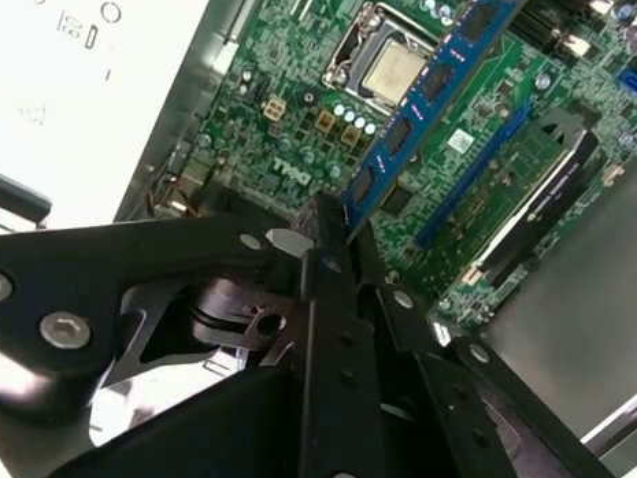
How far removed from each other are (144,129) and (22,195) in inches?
2.25

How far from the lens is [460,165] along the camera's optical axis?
349mm

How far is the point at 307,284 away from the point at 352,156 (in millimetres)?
239

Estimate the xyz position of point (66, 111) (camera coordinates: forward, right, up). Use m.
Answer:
(0.190, -0.089, 0.045)

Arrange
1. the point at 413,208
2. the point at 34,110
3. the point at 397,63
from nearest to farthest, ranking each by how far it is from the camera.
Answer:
the point at 34,110
the point at 397,63
the point at 413,208

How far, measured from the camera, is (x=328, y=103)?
1.085 feet

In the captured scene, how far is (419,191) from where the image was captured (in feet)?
1.18

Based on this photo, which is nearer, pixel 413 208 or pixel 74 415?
pixel 74 415

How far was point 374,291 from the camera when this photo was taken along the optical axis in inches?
5.21

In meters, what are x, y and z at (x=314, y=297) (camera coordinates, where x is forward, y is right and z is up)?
(0.110, -0.001, -0.012)

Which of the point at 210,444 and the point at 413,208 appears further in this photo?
the point at 413,208

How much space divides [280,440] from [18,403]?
36mm

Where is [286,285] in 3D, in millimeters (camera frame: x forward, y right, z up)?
(119, -7, -10)

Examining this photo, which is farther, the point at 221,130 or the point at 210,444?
the point at 221,130

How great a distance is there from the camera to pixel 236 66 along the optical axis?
0.32 m

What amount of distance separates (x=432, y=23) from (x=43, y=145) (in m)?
0.22

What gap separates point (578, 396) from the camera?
30.3 centimetres

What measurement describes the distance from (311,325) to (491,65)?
0.27 meters

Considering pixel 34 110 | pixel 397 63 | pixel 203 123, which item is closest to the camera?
pixel 34 110

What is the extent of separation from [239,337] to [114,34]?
121 mm

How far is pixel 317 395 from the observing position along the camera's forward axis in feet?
0.26

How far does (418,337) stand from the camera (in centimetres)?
11.9

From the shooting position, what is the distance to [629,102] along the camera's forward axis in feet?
1.08
